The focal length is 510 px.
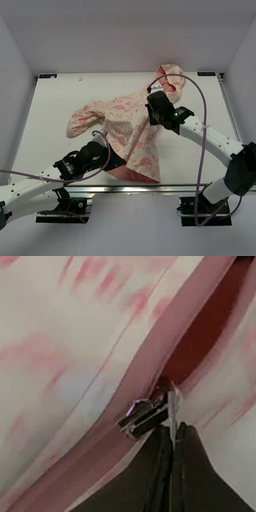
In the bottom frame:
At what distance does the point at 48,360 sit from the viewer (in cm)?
26.2

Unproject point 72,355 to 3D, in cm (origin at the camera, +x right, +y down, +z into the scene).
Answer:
(-2.7, -1.4, 26.0)

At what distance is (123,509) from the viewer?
8.7 centimetres

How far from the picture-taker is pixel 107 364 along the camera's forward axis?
0.256 m

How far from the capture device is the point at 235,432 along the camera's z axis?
1.005ft

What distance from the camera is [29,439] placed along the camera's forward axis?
0.855ft

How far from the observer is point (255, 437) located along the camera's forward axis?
306mm

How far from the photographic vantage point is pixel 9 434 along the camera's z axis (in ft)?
0.860

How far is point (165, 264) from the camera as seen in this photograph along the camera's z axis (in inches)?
10.26

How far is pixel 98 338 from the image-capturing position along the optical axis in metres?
0.259

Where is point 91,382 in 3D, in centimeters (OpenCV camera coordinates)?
(-1.7, -0.1, 25.6)
